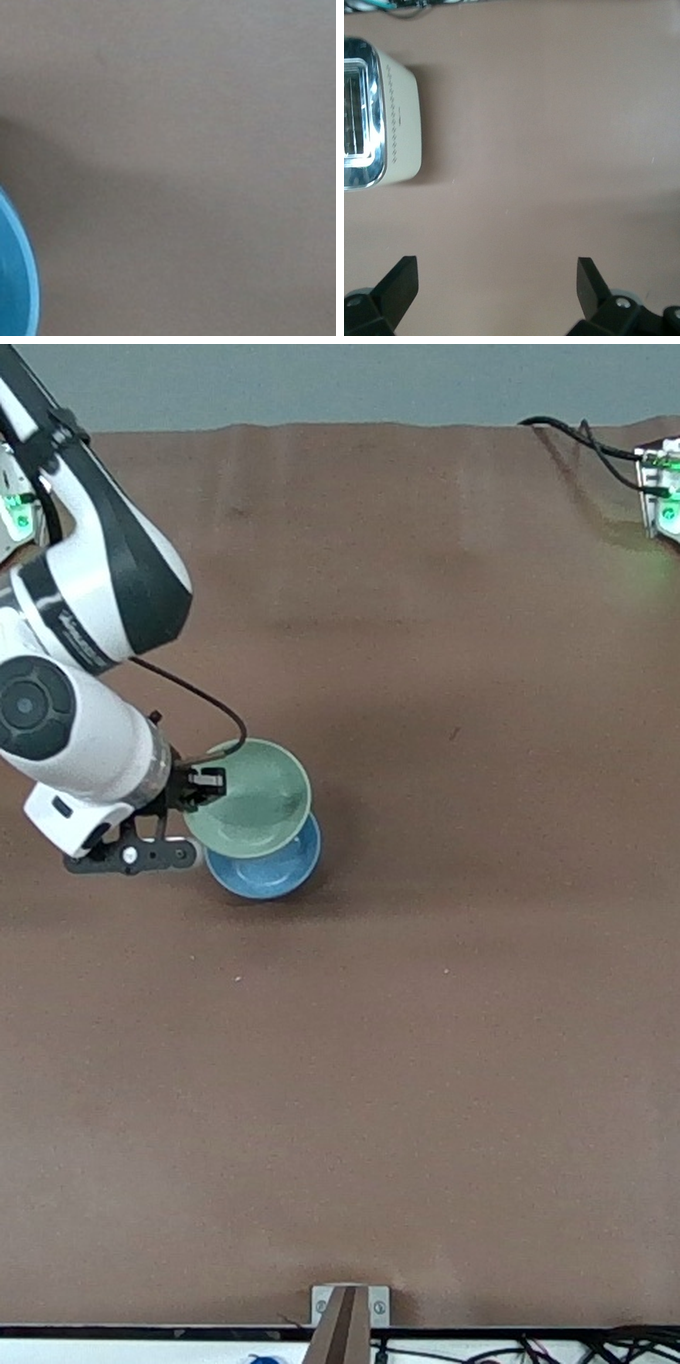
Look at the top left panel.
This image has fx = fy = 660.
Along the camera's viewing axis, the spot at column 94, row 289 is 11.4 inches out.
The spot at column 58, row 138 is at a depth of 10.8 inches.
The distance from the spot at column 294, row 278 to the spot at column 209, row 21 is 4.5 inches.
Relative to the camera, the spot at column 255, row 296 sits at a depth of 11.7 inches.
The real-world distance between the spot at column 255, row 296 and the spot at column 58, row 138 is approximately 4.3 inches.
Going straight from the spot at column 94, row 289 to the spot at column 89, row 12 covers 4.6 inches.
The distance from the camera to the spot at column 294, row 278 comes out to 11.7 inches.
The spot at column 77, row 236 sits 11.2 inches from the camera.
